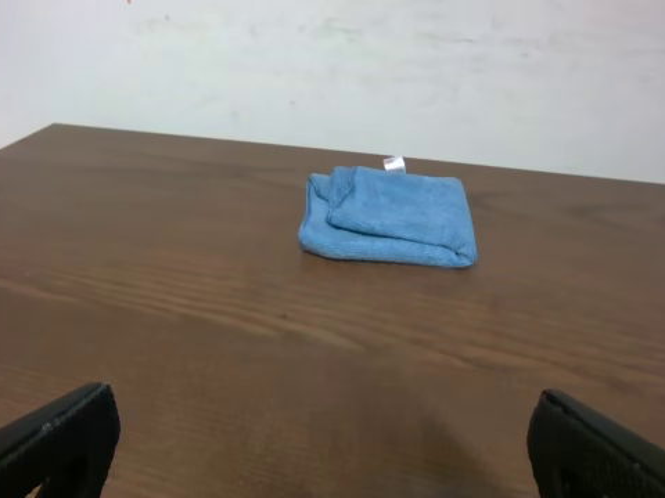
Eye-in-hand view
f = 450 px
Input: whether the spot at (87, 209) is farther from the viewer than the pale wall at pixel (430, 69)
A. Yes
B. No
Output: B. No
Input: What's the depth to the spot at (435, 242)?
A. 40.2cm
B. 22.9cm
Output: A. 40.2cm
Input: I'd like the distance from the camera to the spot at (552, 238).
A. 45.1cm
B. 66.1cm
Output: A. 45.1cm
